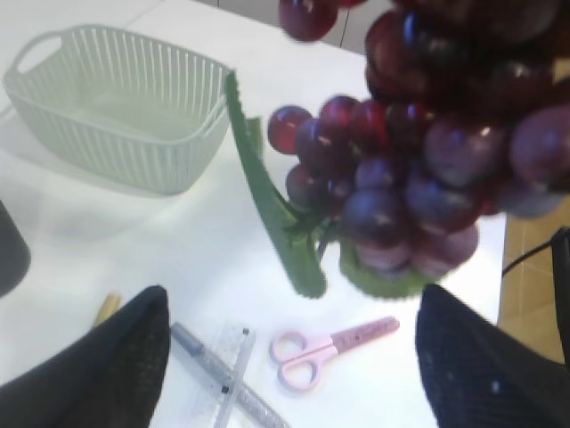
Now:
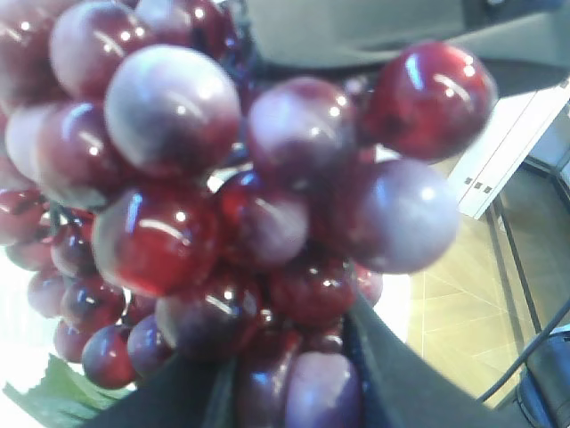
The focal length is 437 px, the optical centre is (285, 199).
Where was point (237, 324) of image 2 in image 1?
moved
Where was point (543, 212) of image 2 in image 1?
out of view
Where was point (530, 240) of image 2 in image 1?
out of view
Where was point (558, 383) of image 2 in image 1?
out of view
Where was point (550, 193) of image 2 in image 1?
out of view
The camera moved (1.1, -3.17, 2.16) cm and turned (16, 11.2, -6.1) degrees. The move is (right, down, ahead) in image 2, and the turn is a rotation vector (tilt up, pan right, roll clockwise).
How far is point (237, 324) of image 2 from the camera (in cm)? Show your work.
Match in image 1: it moved, so can't triangulate
Depth ~ 7.9 cm
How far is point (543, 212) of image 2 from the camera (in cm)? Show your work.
Match in image 1: out of view, so can't triangulate
Depth ~ 308.6 cm
